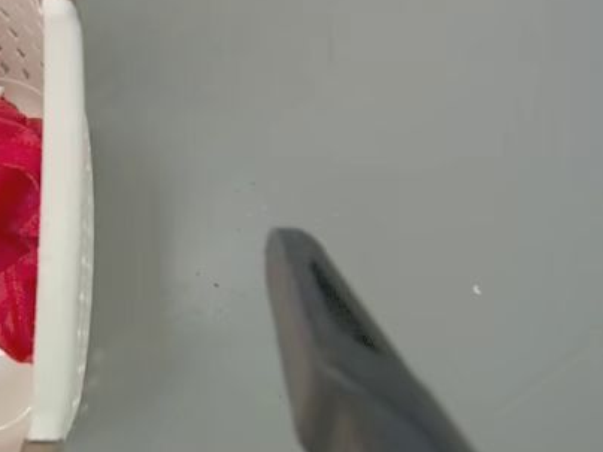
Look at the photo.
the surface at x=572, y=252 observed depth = 15.2in
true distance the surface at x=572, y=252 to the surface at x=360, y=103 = 4.7in
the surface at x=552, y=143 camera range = 15.4in
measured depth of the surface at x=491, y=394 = 14.7in
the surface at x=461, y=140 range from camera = 15.3in
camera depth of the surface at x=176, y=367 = 14.2in
